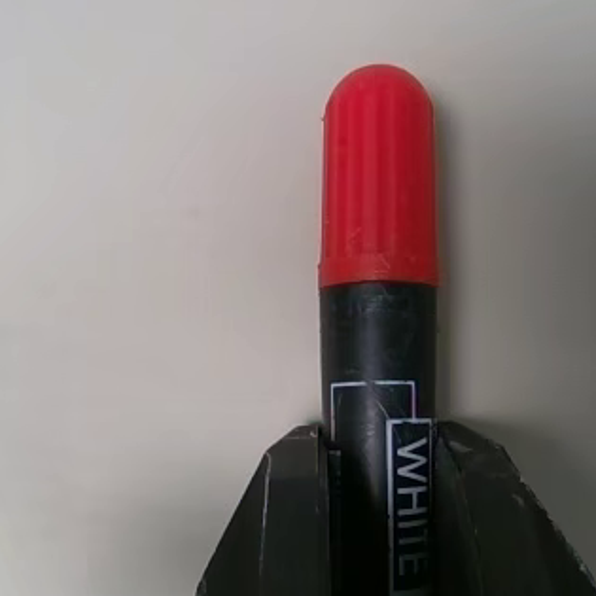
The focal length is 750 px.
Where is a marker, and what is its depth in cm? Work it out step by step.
Pixel: (377, 210)
Edge pixels: (324, 413), (434, 413)
Span in the image = 434 - 324 = 110 px
True span: about 1.6 cm
Distance = focal length * true span / span in the image = 750 * 1.6 / 110 = 10.9 cm
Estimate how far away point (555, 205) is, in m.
0.121
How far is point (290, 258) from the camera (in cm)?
11.8
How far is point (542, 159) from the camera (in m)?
0.121
